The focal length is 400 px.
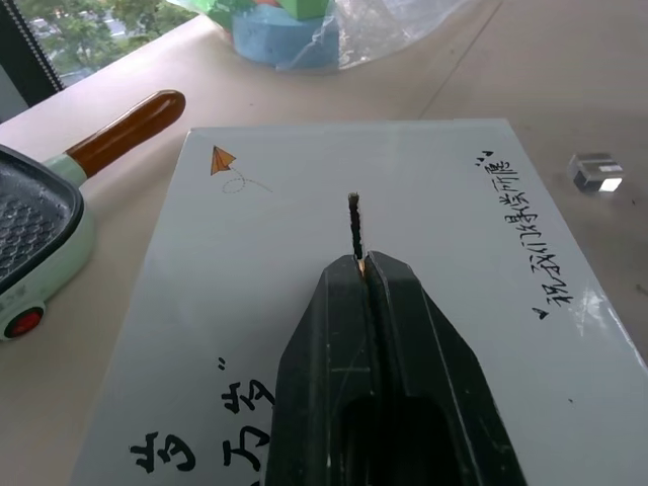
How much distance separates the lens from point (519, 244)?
12.0 centimetres

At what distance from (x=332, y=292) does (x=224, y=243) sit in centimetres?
5.6

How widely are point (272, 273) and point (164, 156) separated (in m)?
0.301

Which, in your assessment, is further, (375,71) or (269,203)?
(375,71)

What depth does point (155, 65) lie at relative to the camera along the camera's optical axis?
1.607 ft

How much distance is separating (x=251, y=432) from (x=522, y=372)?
66mm

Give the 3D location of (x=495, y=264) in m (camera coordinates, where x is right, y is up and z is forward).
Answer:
(0.050, -0.006, 0.116)

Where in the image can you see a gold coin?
[360,265]

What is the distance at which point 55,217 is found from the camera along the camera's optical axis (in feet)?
0.894

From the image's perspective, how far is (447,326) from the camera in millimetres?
68

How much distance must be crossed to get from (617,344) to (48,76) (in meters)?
0.890

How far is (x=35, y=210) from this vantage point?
0.279 metres

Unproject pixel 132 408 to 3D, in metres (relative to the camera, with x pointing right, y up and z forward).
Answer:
(-0.046, -0.039, 0.094)

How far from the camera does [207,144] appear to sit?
15.3 cm

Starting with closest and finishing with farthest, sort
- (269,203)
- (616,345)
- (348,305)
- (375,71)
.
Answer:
(348,305) < (616,345) < (269,203) < (375,71)

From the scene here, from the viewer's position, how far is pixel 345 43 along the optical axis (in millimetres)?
463

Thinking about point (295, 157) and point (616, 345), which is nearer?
point (616, 345)

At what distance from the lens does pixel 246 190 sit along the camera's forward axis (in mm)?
135
